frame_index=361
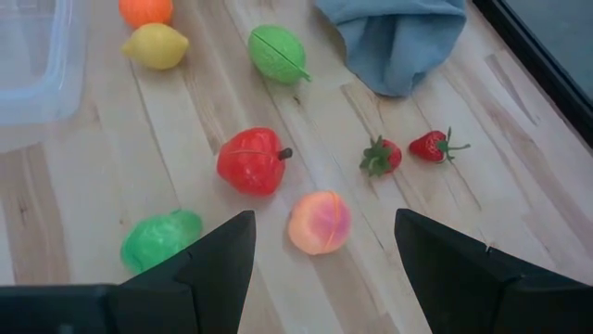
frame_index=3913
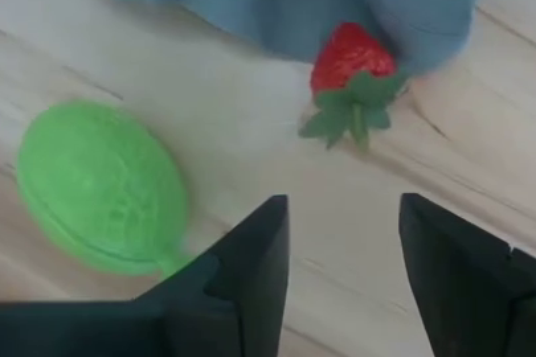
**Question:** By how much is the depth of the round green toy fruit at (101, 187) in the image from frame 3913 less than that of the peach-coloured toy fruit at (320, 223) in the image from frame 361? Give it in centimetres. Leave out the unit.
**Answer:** 10.4

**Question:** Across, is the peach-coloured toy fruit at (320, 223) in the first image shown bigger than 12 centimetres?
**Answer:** no

